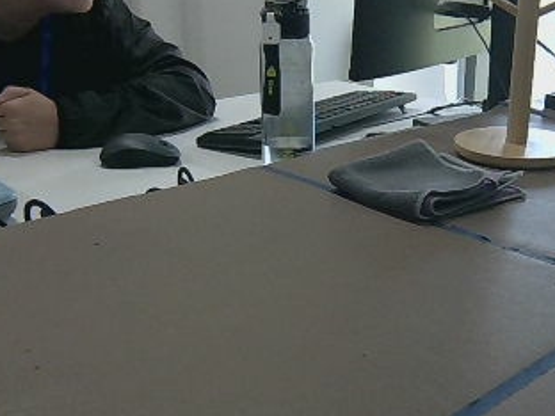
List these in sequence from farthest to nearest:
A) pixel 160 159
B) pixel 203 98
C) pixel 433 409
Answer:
pixel 203 98, pixel 160 159, pixel 433 409

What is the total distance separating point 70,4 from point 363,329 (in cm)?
88.5

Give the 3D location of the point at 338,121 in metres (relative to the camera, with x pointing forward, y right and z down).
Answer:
(1.273, 0.094, -0.132)

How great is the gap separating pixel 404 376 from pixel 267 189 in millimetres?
346

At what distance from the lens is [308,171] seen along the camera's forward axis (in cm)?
80.2

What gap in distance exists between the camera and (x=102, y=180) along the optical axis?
3.592ft

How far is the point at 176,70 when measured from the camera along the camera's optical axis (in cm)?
139.0

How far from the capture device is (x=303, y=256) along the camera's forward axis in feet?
1.935

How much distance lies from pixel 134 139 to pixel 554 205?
65.4 cm

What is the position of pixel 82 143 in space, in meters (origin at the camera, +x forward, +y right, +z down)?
(1.241, -0.277, -0.092)

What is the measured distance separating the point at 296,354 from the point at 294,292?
8.5cm

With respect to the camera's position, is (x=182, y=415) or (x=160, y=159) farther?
(x=160, y=159)

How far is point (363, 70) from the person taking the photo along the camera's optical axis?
1064 millimetres

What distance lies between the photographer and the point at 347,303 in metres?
0.512

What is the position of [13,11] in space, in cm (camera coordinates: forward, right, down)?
(122.4, -36.5, -27.3)

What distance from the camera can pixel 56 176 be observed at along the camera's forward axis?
1094 mm

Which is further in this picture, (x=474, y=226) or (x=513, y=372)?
(x=474, y=226)

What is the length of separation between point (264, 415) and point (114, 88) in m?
0.978

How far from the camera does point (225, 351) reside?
1.508ft

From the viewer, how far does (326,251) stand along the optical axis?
1.968ft

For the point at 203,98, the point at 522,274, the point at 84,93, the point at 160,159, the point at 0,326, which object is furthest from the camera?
the point at 203,98

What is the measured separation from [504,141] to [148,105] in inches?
24.72

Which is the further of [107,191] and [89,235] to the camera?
[107,191]
